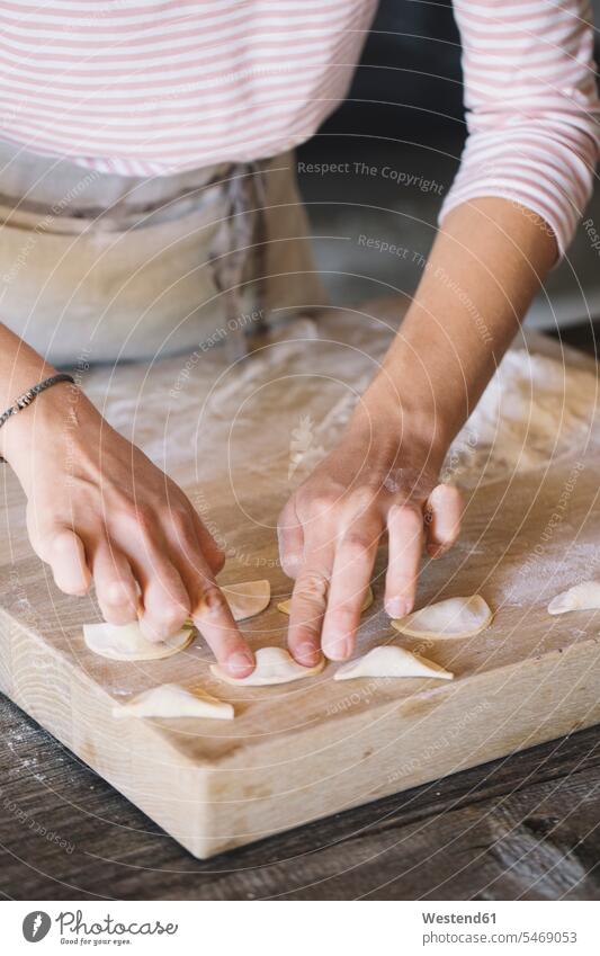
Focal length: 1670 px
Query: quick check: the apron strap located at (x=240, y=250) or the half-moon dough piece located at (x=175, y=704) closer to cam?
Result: the half-moon dough piece
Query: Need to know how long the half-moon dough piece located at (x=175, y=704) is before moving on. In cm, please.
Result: 6.8 cm
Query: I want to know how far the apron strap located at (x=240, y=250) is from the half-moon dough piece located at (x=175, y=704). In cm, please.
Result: 56.6 cm
